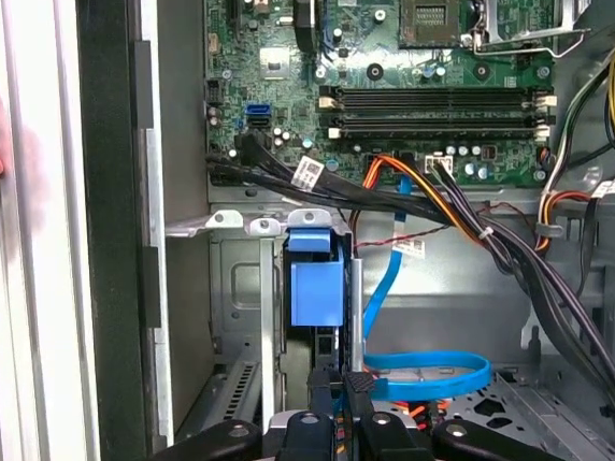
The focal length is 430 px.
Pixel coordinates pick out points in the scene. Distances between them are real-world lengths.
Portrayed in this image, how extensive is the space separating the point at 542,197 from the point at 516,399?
0.139 meters

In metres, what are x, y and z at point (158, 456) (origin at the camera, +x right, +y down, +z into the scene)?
(-0.034, 0.051, 0.096)

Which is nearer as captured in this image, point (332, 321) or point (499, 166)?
point (332, 321)

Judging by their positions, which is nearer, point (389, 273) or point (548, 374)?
point (389, 273)

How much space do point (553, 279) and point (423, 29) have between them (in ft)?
0.613

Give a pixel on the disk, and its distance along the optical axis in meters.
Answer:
[317, 287], 0.173 meters

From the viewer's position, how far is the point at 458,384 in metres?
0.169

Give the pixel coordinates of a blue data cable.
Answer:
(431, 390)

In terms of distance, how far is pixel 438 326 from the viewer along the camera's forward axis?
335mm

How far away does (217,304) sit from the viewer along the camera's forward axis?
1.093 ft

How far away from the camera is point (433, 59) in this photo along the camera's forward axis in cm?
29.8

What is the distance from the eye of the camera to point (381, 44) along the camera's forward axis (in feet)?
0.978

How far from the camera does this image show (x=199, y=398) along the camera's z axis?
279 mm

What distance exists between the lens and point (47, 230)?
33.7 centimetres

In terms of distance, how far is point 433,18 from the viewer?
0.967 ft

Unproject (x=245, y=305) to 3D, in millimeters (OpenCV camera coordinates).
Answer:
(-48, 59, 334)

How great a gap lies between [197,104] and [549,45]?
0.797 feet

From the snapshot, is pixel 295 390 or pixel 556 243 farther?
pixel 556 243

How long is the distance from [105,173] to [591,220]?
0.824 feet
